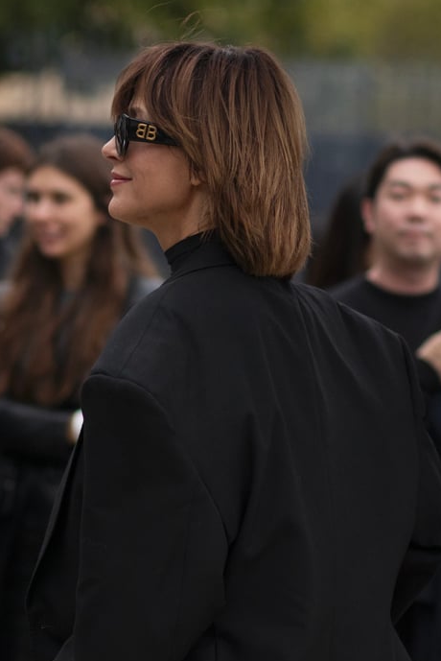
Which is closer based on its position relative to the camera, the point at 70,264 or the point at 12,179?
the point at 70,264

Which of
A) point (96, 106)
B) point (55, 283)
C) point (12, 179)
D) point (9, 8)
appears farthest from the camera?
point (9, 8)

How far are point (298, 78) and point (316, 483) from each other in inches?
942

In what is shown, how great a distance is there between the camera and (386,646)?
460cm

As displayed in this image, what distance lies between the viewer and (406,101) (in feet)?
94.6

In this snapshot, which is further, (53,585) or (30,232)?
(30,232)

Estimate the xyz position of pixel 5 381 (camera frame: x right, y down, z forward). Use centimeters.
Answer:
(-62, 15, 846)

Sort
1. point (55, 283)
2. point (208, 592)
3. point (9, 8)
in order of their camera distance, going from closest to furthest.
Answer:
point (208, 592) < point (55, 283) < point (9, 8)

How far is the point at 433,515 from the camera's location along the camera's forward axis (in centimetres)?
498

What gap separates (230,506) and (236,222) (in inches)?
18.7

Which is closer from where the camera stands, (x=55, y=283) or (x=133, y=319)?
(x=133, y=319)

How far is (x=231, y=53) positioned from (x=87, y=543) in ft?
2.69

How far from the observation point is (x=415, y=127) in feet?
94.0

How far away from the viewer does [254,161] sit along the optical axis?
435 centimetres

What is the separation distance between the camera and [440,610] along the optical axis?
7019mm

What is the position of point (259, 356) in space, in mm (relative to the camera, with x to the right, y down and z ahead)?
(56, 38, 4286)

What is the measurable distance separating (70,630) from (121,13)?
43362 mm

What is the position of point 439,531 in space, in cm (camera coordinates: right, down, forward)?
(37, 34, 502)

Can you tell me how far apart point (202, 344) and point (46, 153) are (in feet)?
15.8

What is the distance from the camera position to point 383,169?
814 centimetres

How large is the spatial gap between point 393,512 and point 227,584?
54cm

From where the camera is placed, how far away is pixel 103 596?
13.3 ft

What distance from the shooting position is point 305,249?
459cm
